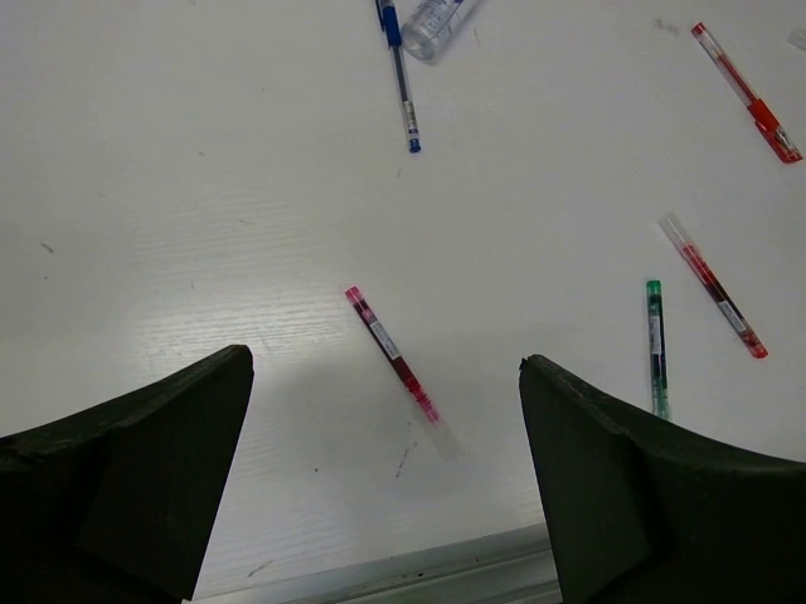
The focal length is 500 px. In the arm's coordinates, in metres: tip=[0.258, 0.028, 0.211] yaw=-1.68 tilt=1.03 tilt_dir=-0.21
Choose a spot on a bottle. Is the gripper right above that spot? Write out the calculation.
Bottle: at (435, 22)
Spot straight below the gripper: (346, 370)
Gap right in the image: about 0.062 m
Gap up in the image: about 0.271 m
Image right, in the arm's axes = (cos(yaw), sin(yaw)) = (cos(-1.68), sin(-1.68)) = (-0.109, -0.994)
Image up, in the arm's axes = (-sin(yaw), cos(yaw)) = (0.994, -0.109)
Move = gap right * image right + gap up * image up = 0.062 * (-0.109, -0.994) + 0.271 * (0.994, -0.109) = (0.263, -0.091) m
Goal = tip + move = (0.258, 0.028) + (0.263, -0.091) = (0.521, -0.063) m
Distance to move = sqrt(0.263^2 + (-0.091)^2) = 0.278 m
Lined up (within 0.02 m)? 0.278 >= 0.02, so no
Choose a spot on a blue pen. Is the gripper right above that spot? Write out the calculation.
Blue pen: at (407, 107)
Spot straight below the gripper: (346, 370)
Gap right in the image: about 0.041 m
Gap up in the image: about 0.197 m
Image right, in the arm's axes = (cos(yaw), sin(yaw)) = (cos(-1.68), sin(-1.68)) = (-0.109, -0.994)
Image up, in the arm's axes = (-sin(yaw), cos(yaw)) = (0.994, -0.109)
Move = gap right * image right + gap up * image up = 0.041 * (-0.109, -0.994) + 0.197 * (0.994, -0.109) = (0.191, -0.062) m
Goal = tip + move = (0.258, 0.028) + (0.191, -0.062) = (0.449, -0.034) m
Distance to move = sqrt(0.191^2 + (-0.062)^2) = 0.201 m
Lined up (within 0.02 m)? 0.201 >= 0.02, so no
